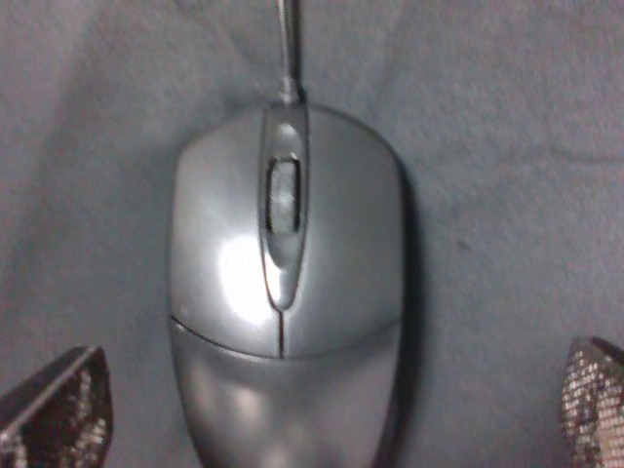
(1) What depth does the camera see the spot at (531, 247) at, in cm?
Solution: ~16.2 cm
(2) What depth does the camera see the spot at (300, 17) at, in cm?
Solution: ~15.7 cm
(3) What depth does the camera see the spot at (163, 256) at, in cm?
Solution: ~17.0 cm
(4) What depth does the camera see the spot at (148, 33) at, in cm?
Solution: ~16.3 cm
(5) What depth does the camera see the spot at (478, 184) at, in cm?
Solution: ~16.1 cm
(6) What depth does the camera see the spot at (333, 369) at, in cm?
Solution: ~13.1 cm
